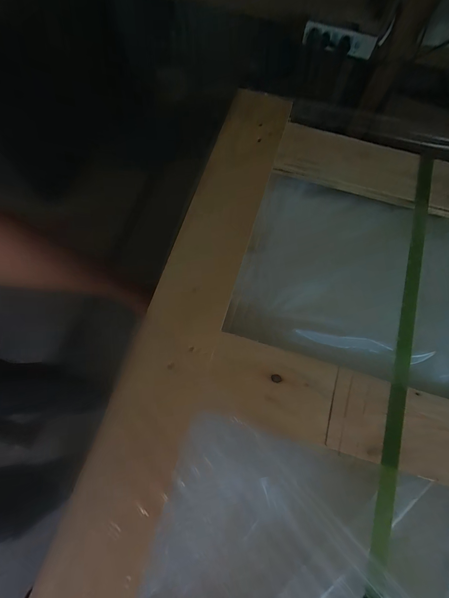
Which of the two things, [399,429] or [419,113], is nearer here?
[399,429]

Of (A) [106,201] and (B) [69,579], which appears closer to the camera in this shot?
(B) [69,579]

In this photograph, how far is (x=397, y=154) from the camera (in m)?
0.363

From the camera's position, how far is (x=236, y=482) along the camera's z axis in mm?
260

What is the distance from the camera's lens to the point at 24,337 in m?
0.685

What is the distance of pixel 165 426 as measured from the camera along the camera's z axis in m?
0.261

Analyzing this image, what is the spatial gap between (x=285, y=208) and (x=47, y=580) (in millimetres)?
438

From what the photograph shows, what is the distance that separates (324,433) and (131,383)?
191 mm

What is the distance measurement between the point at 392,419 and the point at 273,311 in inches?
6.26

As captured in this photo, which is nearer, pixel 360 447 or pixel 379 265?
pixel 360 447

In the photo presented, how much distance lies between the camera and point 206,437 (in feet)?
0.873

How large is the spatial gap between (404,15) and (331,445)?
105.8cm

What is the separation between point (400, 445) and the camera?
0.850 feet

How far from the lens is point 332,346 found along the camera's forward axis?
0.290 meters

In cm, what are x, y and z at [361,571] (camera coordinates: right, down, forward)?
(11.7, 23.3, 22.6)

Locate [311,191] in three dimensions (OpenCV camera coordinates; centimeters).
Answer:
(12.0, -14.7, 38.2)

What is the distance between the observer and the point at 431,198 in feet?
1.174

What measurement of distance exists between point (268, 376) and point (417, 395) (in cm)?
15.3

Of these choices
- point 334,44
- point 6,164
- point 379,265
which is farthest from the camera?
point 6,164

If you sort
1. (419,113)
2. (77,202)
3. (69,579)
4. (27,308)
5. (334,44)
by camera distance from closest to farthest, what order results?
(69,579) → (27,308) → (334,44) → (419,113) → (77,202)

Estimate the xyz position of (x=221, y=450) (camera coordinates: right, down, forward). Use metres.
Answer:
(-0.002, 0.150, 0.265)

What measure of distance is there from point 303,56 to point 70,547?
1.211 metres

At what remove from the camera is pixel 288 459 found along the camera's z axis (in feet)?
0.857
